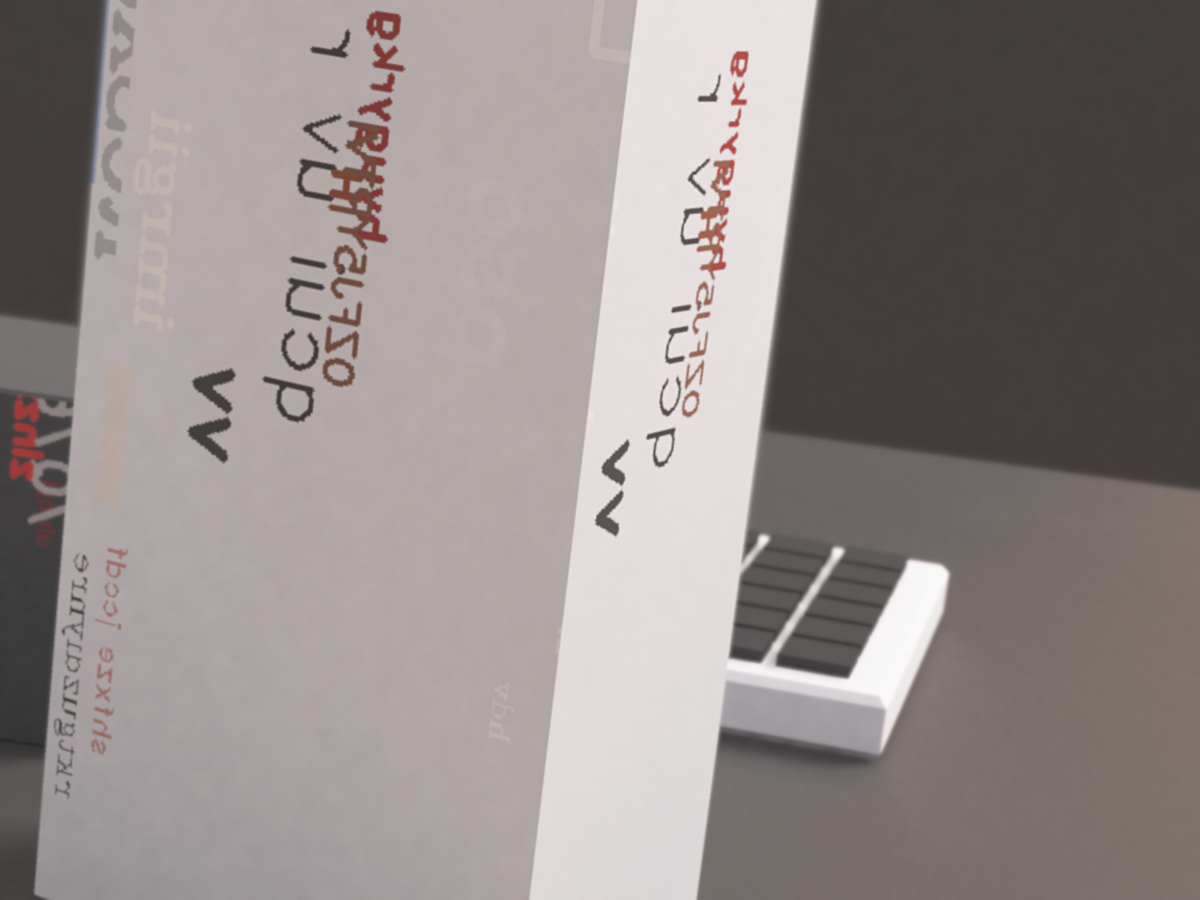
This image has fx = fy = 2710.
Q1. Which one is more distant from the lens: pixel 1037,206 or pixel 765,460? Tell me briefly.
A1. When pixel 1037,206 and pixel 765,460 are compared by camera distance, the farther is pixel 1037,206.

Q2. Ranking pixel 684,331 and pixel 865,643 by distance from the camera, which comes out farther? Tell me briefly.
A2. Checking pixel 684,331 against pixel 865,643, the farther from the camera turns out to be pixel 865,643.

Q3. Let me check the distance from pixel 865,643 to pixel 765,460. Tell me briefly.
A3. Taking depth into account, pixel 865,643 and pixel 765,460 are 266 mm apart.

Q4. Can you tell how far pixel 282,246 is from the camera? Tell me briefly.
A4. The range from the camera to pixel 282,246 is 401 mm.

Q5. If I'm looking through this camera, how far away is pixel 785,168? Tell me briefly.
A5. The distance between the lens and pixel 785,168 is 420 mm.

